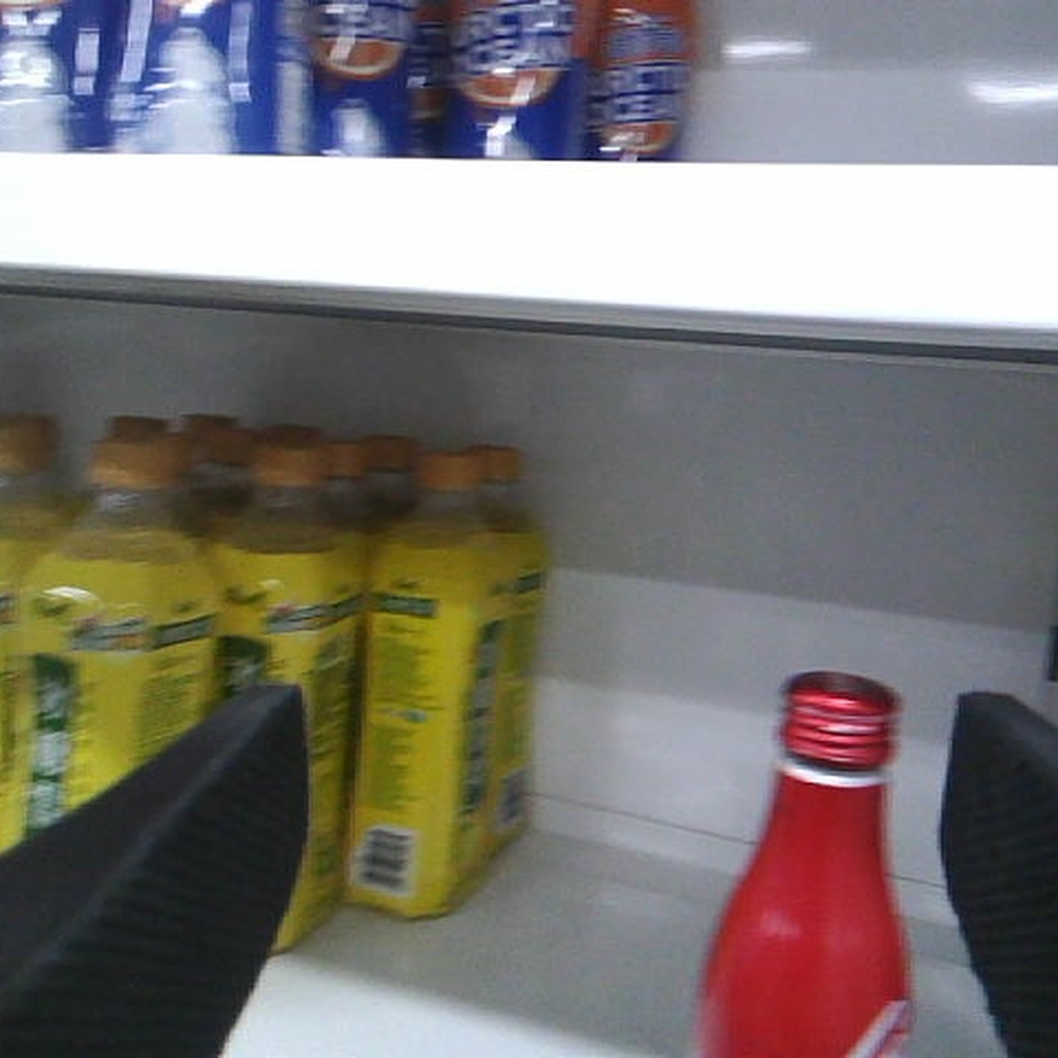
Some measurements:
Should the camera pan left to bring the cap @ <840, 717> to the centre of the shot? Answer: no
To drag the cap @ <840, 717> toward the centre of the photo, which way should it be pulled, right or left? Answer: left
